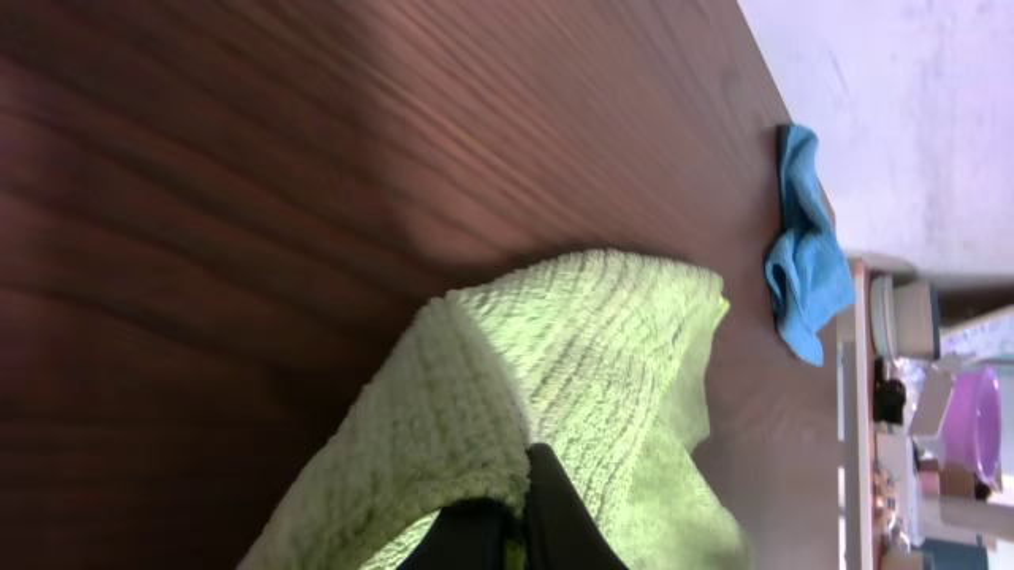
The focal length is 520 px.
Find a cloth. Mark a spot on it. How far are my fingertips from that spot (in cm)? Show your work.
Where the fingertips would meet: pixel (506, 467), depth ≈ 9.5 cm
Cloth: pixel (808, 271), depth ≈ 48.3 cm
Forward = object depth − fingertip depth = 48.3 − 9.5 = 38.8 cm
Right of the fingertips ≈ 28.2 cm
Down from the fingertips ≈ -4.7 cm
Distance = √(forward² + right² + down²) = √(38.8² + 28.2² + (-4.7)²) = 48.2 cm
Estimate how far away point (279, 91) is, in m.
0.119
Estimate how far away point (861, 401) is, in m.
0.982
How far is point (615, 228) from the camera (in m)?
0.244
